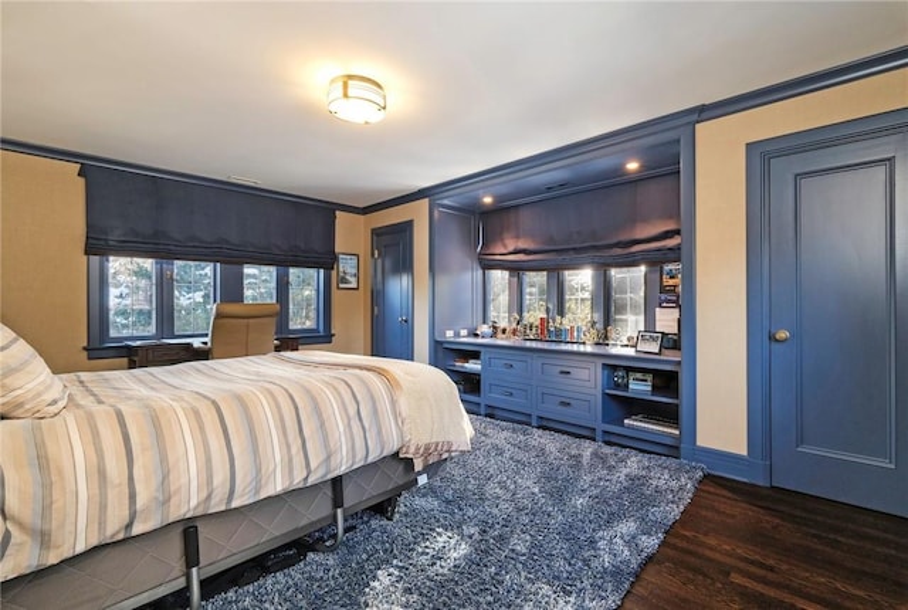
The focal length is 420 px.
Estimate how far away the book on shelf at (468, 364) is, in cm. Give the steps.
Opposite edges: (452, 363), (481, 365)
True size ≈ 31.8 cm
Size in the image = √((481 − 452)² + (365 − 363)²) = 29 px
Depth = focal length × true size / size in the image = 420 × 31.8 / 29 = 460.6 cm
